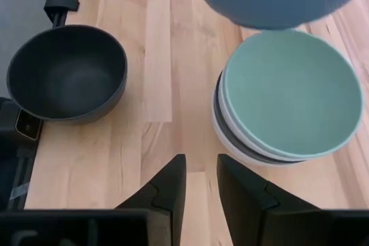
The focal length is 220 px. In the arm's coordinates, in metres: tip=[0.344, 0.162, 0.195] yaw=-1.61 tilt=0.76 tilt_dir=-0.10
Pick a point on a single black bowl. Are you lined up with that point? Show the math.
Single black bowl: at (67, 71)
Where the gripper would land if lowered straight down: (183, 198)
Offset right in the picture ≈ -0.177 m
Offset up in the picture ≈ 0.181 m
Picture right, in the arm's axes = (cos(yaw), sin(yaw)) = (cos(-1.61), sin(-1.61)) = (-0.039, -0.999)
Picture up, in the arm's axes = (-sin(yaw), cos(yaw)) = (0.999, -0.039)
Move = offset right × picture right + offset up × picture up = -0.177 × (-0.039, -0.999) + 0.181 × (0.999, -0.039) = (0.188, 0.170) m
New position = tip + move = (0.344, 0.162) + (0.188, 0.170) = (0.532, 0.332) m
Distance to move = √(0.188² + 0.170²) = 0.253 m
Lined up (within 0.02 m)? 0.253 ≥ 0.02, so no
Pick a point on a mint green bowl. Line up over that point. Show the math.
Mint green bowl: at (291, 92)
Where the gripper would land if lowered straight down: (183, 198)
Offset right in the picture ≈ 0.131 m
Offset up in the picture ≈ 0.118 m
Picture right, in the arm's axes = (cos(yaw), sin(yaw)) = (cos(-1.61), sin(-1.61)) = (-0.039, -0.999)
Picture up, in the arm's axes = (-sin(yaw), cos(yaw)) = (0.999, -0.039)
Move = offset right × picture right + offset up × picture up = 0.131 × (-0.039, -0.999) + 0.118 × (0.999, -0.039) = (0.113, -0.135) m
New position = tip + move = (0.344, 0.162) + (0.113, -0.135) = (0.457, 0.027) m
Distance to move = √(0.113² + (-0.135)²) = 0.176 m
Lined up before the move (within 0.02 m)? 0.176 ≥ 0.02, so no
